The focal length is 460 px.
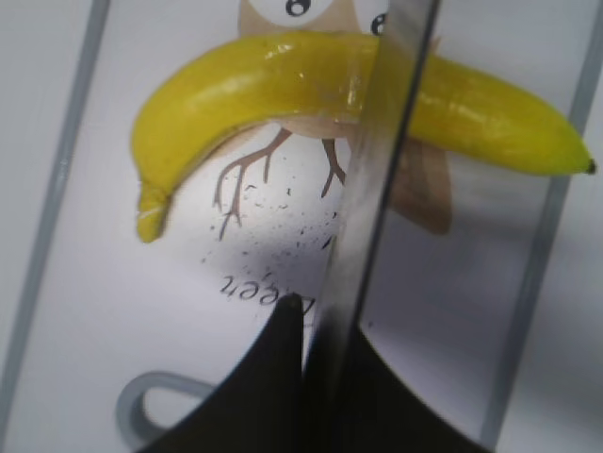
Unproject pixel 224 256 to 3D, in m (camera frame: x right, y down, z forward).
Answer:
(-0.036, 0.020, 0.210)

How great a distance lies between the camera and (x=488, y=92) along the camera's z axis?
6.62 inches

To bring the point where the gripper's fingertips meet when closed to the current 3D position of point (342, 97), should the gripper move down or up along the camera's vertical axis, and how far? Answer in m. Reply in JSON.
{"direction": "up", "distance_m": 0.075}

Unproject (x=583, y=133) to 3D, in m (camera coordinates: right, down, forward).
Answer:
(0.120, -0.034, 0.200)

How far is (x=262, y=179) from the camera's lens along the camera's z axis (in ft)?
0.676

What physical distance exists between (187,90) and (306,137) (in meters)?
0.055

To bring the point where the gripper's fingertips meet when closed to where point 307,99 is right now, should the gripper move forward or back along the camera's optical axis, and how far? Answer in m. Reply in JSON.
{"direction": "forward", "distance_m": 0.053}

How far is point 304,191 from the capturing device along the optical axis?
20.5 centimetres

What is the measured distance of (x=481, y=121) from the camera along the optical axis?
0.170 m

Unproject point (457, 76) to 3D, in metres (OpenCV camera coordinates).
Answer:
(0.056, -0.049, 0.169)

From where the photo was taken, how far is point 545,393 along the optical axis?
0.693 ft

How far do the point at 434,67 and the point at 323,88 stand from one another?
0.041 m

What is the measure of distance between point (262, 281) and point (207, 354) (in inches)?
1.69

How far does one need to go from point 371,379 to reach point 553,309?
0.162 m

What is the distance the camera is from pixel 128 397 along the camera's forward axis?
0.217 meters

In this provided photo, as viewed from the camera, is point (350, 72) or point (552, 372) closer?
point (350, 72)

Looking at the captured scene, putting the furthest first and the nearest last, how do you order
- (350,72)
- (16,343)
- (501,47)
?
(16,343) → (501,47) → (350,72)

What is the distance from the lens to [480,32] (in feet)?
0.650

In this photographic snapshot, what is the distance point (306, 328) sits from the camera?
10.0 cm

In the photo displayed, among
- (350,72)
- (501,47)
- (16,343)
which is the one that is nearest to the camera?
(350,72)

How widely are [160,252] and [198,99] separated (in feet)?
0.248

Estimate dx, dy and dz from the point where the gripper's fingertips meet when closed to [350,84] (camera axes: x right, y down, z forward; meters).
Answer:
(0.015, -0.080, 0.051)

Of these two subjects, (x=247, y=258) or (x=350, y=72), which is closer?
(x=350, y=72)

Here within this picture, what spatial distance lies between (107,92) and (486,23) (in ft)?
0.550

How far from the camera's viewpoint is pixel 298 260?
0.684ft

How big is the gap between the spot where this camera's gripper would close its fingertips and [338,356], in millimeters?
32

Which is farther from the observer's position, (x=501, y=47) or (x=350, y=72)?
(x=501, y=47)
